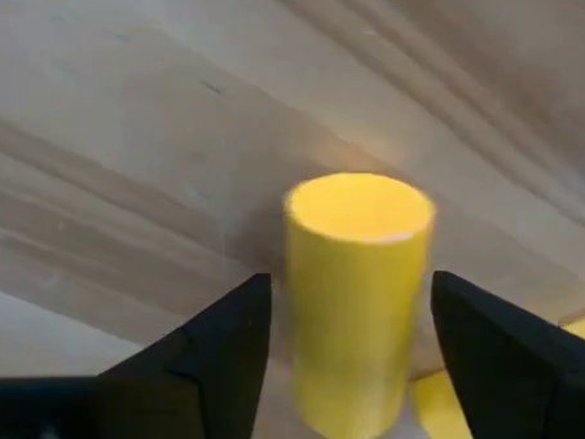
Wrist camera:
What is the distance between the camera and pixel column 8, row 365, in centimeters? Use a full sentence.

The camera sees pixel column 8, row 365 at a depth of 14.5 cm.

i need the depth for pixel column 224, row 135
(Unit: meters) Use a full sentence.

The estimated depth of pixel column 224, row 135 from the camera is 0.102 m.

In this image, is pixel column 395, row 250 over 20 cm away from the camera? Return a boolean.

false

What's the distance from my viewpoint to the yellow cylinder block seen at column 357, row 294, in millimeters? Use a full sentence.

Relative to the camera, the yellow cylinder block seen at column 357, row 294 sits at a depth of 88 mm.

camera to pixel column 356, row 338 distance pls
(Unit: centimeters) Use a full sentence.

The estimated depth of pixel column 356, row 338 from the camera is 9.3 cm.

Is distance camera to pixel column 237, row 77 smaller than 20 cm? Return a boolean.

true

